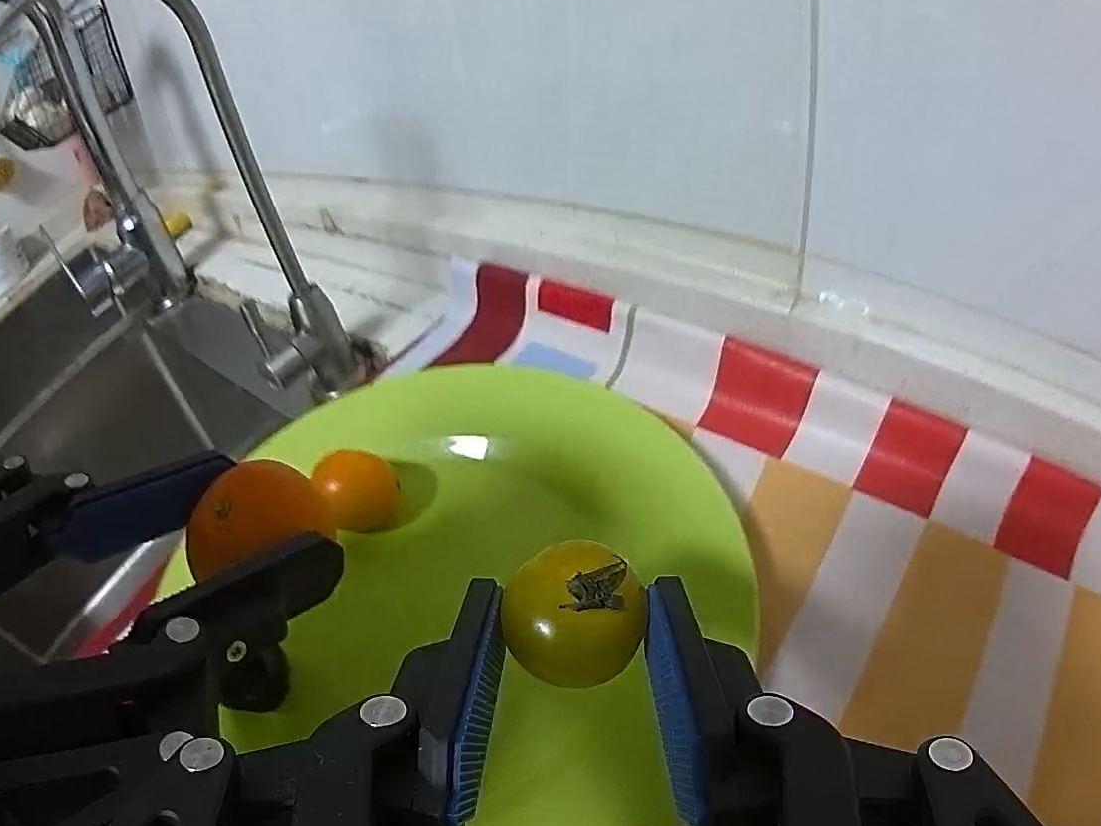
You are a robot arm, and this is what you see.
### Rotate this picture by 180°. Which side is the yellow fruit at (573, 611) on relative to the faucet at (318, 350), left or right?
left

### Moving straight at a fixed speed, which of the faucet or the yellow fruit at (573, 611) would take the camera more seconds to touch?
the faucet

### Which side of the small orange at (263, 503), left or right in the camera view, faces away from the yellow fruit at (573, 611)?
left

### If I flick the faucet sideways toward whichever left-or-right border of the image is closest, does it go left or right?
left

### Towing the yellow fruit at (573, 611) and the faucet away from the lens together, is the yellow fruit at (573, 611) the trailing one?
yes

